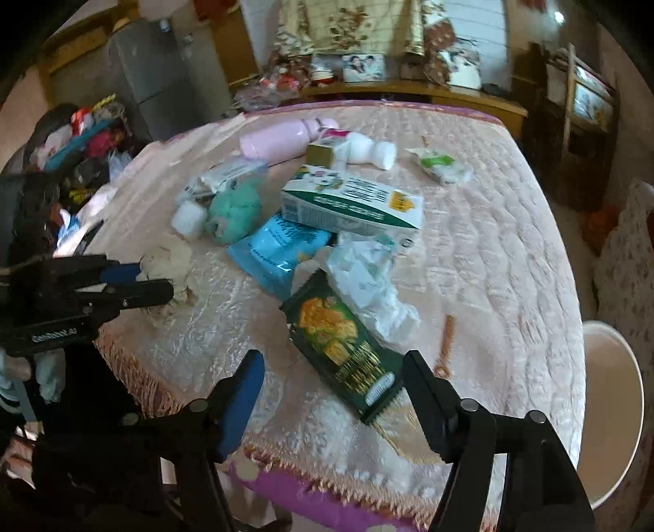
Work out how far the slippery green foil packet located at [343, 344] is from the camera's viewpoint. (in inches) 5.4 inches
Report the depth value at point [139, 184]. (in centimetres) 53.7 centimetres
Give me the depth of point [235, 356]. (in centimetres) 18.1 centimetres
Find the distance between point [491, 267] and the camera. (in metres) 0.190 metres
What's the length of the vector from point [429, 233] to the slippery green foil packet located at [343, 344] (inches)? 5.9 inches
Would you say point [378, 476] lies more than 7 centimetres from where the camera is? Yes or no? Yes
